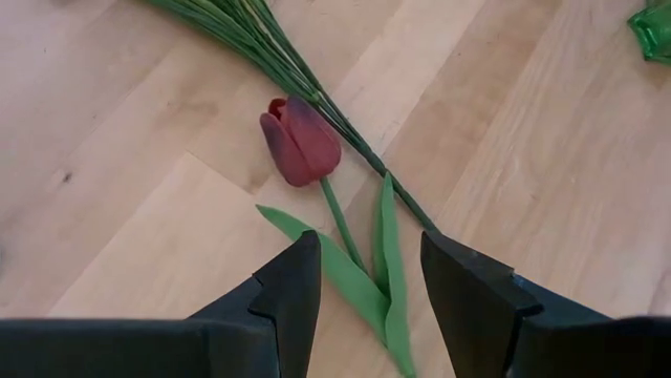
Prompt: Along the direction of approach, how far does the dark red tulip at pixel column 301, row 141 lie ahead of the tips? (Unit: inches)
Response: 2.7in

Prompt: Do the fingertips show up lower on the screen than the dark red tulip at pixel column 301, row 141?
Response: yes

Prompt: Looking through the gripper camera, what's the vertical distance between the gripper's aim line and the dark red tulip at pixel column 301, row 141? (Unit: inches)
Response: 0.9in up

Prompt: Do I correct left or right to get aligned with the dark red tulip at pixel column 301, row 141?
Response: left

